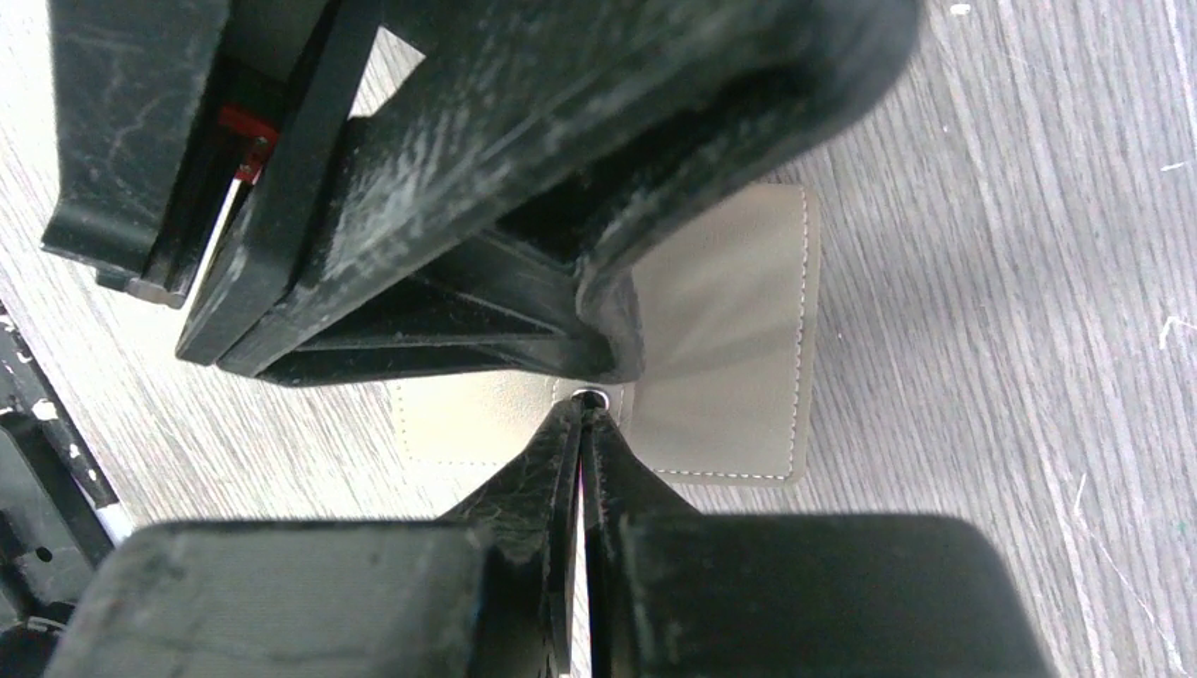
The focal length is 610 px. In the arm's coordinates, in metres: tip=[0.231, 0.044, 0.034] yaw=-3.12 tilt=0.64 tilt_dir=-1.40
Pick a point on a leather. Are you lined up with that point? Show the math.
Leather: at (712, 415)
Spot straight below the gripper: (590, 386)
Offset right in the image: about 0.032 m
Offset up in the image: about 0.002 m
Image right, in the arm's axes = (cos(yaw), sin(yaw)) = (cos(-3.12), sin(-3.12)) = (-1.000, -0.022)
Image up, in the arm's axes = (-sin(yaw), cos(yaw)) = (0.022, -1.000)
Move = offset right * image right + offset up * image up = 0.032 * (-1.000, -0.022) + 0.002 * (0.022, -1.000) = (-0.032, -0.003) m
Target = tip + move = (0.231, 0.044) + (-0.032, -0.003) = (0.199, 0.041) m
Length of the move = sqrt((-0.032)^2 + (-0.003)^2) = 0.032 m
Lined up (within 0.02 m)? 0.032 >= 0.02, so no
